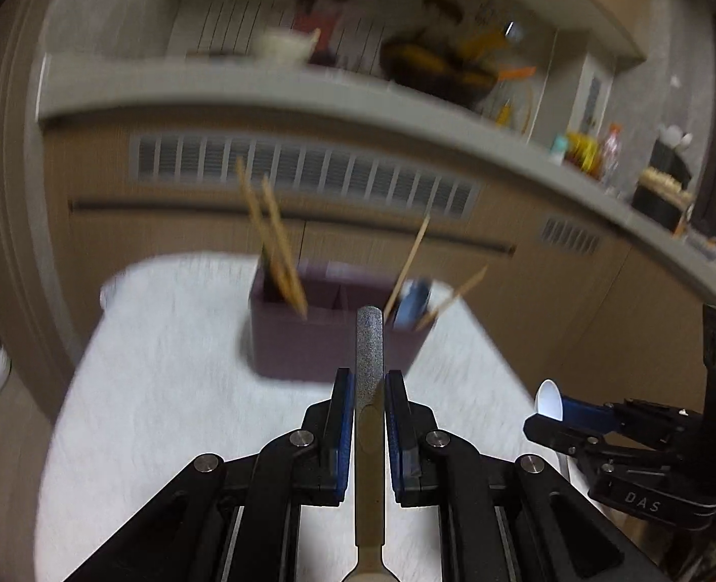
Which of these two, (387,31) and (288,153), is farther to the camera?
(387,31)

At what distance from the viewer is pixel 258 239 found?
484mm

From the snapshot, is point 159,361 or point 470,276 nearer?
point 159,361

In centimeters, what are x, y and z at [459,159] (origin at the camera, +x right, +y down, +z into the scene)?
(17.0, -22.4, 47.4)

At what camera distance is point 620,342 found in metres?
0.649

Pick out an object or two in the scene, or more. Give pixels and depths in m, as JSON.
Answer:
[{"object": "metal spoon", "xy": [369, 439], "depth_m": 0.107}]

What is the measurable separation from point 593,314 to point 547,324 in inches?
6.56

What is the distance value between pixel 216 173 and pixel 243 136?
6.9cm

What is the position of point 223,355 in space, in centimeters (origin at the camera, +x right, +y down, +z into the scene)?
(-16.0, 7.6, 34.0)

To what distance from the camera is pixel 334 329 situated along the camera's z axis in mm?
291

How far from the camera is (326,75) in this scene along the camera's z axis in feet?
1.118

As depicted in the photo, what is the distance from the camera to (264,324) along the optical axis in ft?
0.918

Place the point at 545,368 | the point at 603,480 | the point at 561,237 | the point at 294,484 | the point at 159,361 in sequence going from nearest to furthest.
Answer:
the point at 294,484 < the point at 603,480 < the point at 159,361 < the point at 561,237 < the point at 545,368

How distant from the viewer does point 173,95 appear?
302 millimetres

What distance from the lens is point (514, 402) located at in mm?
380

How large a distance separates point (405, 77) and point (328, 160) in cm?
35.0

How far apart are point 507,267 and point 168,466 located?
0.687m

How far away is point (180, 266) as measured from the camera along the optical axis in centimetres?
44.7
